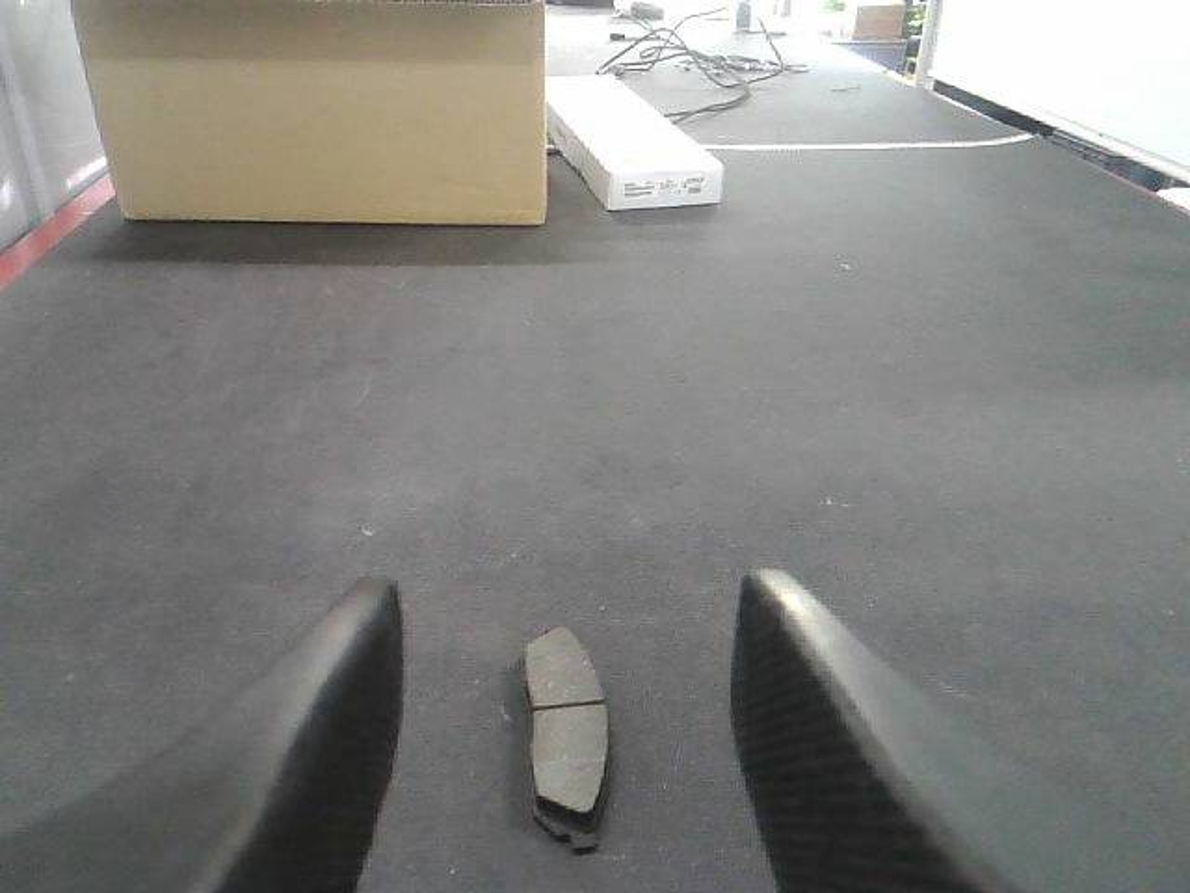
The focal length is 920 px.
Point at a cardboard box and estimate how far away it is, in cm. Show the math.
Position in the image: (246, 110)
Opposite edges: (97, 111), (543, 111)
Apparent span = 543 - 97 = 446 px
Actual span: about 44.7 cm
Distance = focal length * actual span / apparent span = 920 * 44.7 / 446 = 92.2 cm
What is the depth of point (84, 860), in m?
0.060
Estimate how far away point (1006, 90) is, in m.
1.539
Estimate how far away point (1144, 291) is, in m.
0.871
